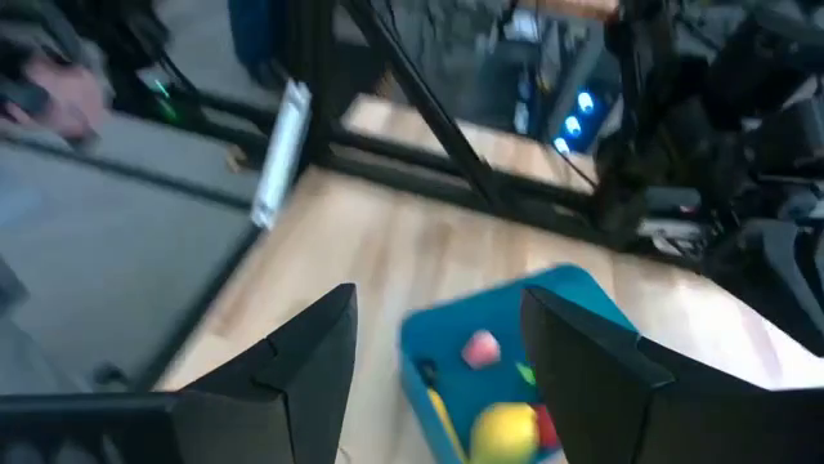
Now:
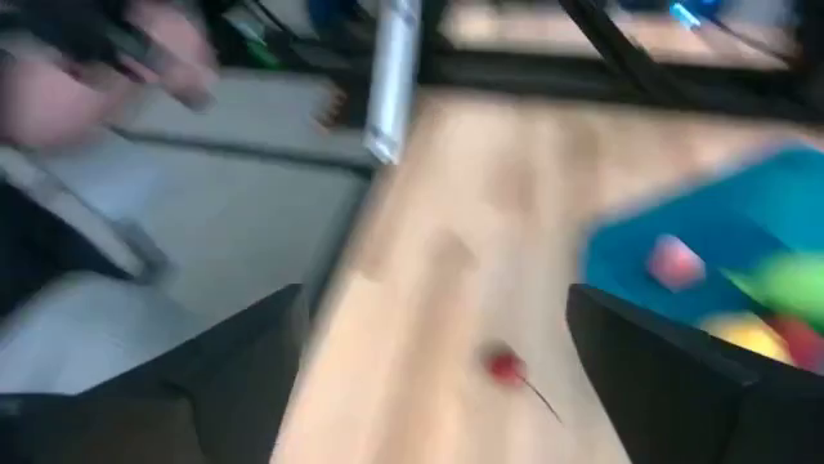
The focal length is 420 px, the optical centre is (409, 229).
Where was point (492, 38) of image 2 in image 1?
[382, 130]
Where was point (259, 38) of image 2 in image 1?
[164, 90]
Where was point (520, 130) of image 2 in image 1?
[384, 218]
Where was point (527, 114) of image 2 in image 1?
[394, 203]
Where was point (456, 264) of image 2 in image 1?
hidden
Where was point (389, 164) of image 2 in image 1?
[263, 228]
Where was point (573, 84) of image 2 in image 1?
[435, 185]
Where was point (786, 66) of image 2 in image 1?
[587, 199]
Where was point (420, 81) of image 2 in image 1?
[307, 160]
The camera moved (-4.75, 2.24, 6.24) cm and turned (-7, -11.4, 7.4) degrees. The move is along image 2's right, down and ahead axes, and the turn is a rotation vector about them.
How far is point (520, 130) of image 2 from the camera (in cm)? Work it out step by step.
Match in image 1: (384, 218)
Lens distortion: small
With the camera's turn undone = (384, 218) rotated by (7, 11.4, -7.4) degrees = (463, 164)
Parallax in x = 463 - 520 = -57 px
Pixels from centre = 463 - 409 = 54 px
Depth = (focal length · move right - pixels from centre · move ahead) / parallax = (420 · (-4.75) - 54 · 6.24) / (-57) = (-1995 - 336.96) / (-57) = -2331.96 / (-57) = 40.9 cm
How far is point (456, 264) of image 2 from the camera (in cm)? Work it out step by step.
Match in image 1: hidden, so can't triangulate
Estimated depth ≈ 32.3 cm
